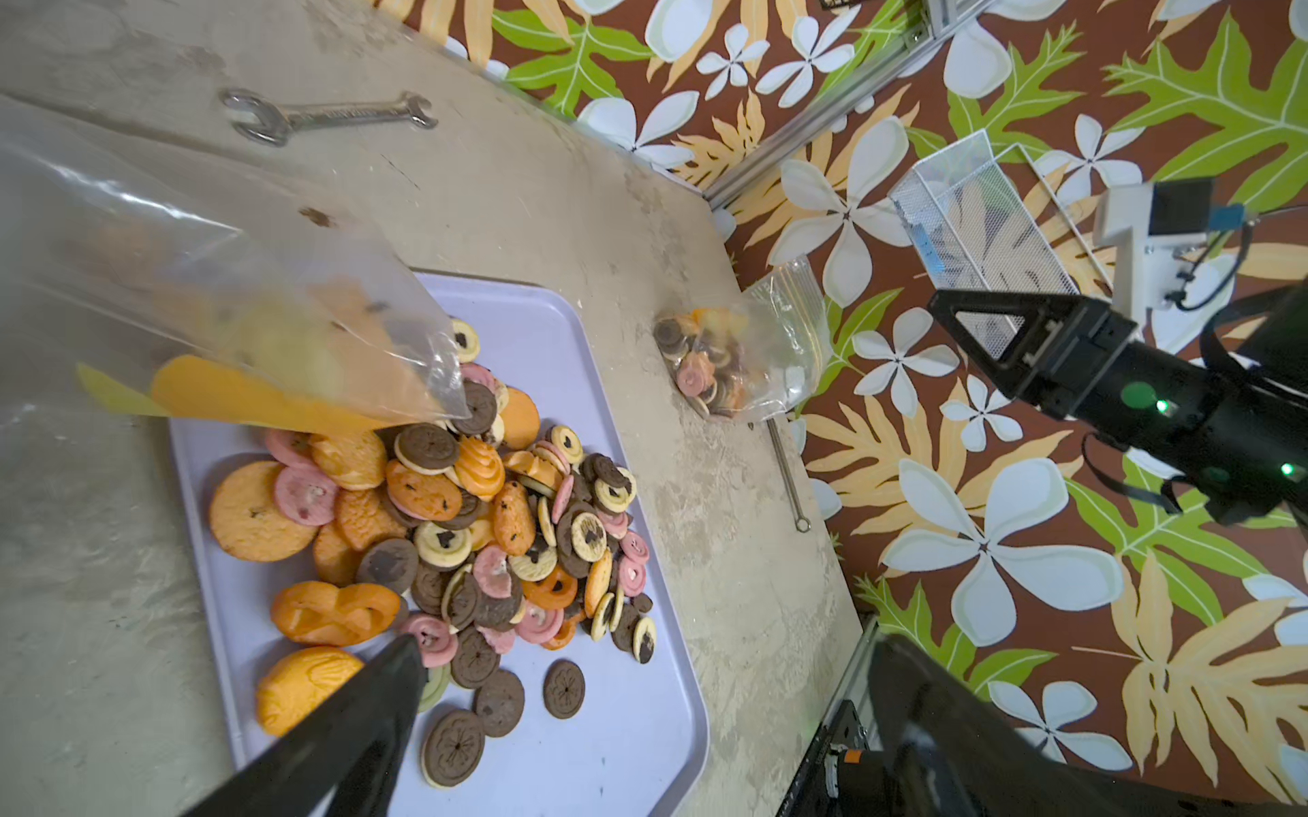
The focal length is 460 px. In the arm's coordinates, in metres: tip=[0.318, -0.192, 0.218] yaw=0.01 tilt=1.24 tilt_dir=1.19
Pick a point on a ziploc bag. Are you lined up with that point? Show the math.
Ziploc bag: pixel (201, 291)
Where the gripper would land if it went straight down: (324, 704)
Gap right in the picture ≈ -0.101 m
Gap up in the picture ≈ 0.096 m
Picture right, in the arm's axes = (cos(yaw), sin(yaw)) = (cos(0.01), sin(0.01)) = (1.000, 0.010)
Picture up, in the arm's axes = (-sin(yaw), cos(yaw)) = (-0.010, 1.000)
Move = gap right · picture right + gap up · picture up = -0.101 · (1.000, 0.010) + 0.096 · (-0.010, 1.000) = (-0.102, 0.095) m
Goal = tip + move = (0.318, -0.192) + (-0.102, 0.095) = (0.216, -0.097) m
Length of the move = √((-0.102)² + 0.095²) = 0.139 m
Lined up (within 0.02 m)? 0.139 ≥ 0.02, so no
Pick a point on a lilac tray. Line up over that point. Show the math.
Lilac tray: pixel (615, 761)
Where the gripper would land if it went straight down: (324, 704)
Gap right in the picture ≈ 0.185 m
Gap up in the picture ≈ -0.025 m
Picture right, in the arm's axes = (cos(yaw), sin(yaw)) = (cos(0.01), sin(0.01)) = (1.000, 0.010)
Picture up, in the arm's axes = (-sin(yaw), cos(yaw)) = (-0.010, 1.000)
Move = gap right · picture right + gap up · picture up = 0.185 · (1.000, 0.010) + (-0.025) · (-0.010, 1.000) = (0.185, -0.023) m
Goal = tip + move = (0.318, -0.192) + (0.185, -0.023) = (0.503, -0.215) m
Length of the move = √(0.185² + (-0.023)²) = 0.186 m
Lined up already (within 0.02 m)? 0.186 ≥ 0.02, so no
